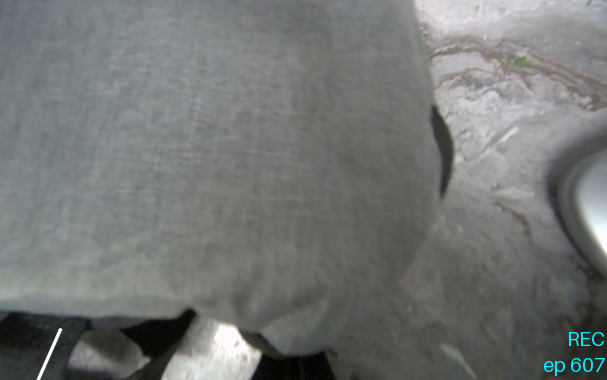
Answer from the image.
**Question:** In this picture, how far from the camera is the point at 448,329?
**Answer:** 0.087m

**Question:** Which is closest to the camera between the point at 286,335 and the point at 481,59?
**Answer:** The point at 286,335

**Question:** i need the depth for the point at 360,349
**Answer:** 0.090m

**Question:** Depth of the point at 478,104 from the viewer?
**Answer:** 0.107m

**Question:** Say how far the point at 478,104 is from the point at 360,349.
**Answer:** 0.122m

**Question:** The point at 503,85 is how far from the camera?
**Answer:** 0.107m

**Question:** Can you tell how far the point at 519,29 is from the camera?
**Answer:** 0.112m

